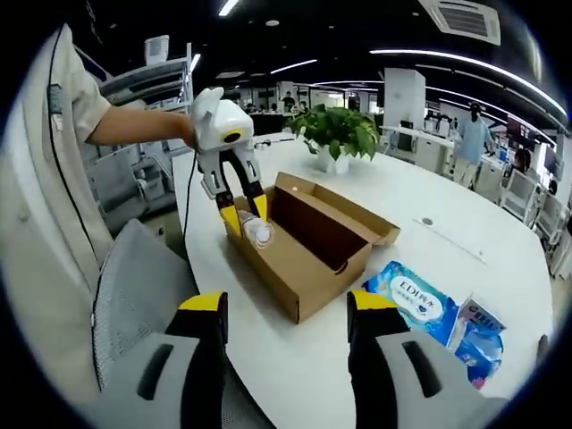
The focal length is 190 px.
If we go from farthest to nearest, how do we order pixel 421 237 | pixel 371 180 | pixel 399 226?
pixel 371 180
pixel 399 226
pixel 421 237

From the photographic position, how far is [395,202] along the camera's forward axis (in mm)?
556

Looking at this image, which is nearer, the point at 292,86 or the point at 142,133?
the point at 142,133

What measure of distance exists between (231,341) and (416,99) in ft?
19.745

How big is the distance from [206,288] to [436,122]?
6.007 meters

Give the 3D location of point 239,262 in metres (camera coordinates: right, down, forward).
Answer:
(-0.099, 0.107, 0.378)

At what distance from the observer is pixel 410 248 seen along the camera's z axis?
0.376 m

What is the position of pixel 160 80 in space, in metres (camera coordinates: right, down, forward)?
(-2.001, -2.068, 1.924)

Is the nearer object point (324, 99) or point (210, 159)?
point (210, 159)

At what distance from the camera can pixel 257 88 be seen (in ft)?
18.402

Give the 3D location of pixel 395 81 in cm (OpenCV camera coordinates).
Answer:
(313.4, -375.0, 380.0)

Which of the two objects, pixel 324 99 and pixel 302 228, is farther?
pixel 324 99

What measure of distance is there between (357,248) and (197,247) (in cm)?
36.1

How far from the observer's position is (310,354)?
212 mm

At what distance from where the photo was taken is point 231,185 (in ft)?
2.387

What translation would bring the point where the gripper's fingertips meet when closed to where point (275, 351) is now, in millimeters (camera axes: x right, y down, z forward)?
(-28, 148, 90)

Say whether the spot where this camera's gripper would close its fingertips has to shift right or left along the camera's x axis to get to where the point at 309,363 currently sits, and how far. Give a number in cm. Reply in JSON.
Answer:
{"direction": "right", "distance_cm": 2.0}

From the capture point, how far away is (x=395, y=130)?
284.0 cm

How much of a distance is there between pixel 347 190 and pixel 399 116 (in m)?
5.374

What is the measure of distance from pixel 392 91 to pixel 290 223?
231.28 inches

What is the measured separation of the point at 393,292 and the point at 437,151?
3099 millimetres

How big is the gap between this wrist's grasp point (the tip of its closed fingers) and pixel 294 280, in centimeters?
21.6

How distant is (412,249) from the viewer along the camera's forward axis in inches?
14.59

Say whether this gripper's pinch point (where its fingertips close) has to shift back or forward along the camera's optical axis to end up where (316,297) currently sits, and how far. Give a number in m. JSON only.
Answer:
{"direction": "forward", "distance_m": 0.111}

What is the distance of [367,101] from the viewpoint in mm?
5078

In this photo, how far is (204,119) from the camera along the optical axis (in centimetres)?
19.5

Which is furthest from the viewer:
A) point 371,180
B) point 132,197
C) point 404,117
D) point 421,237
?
point 404,117
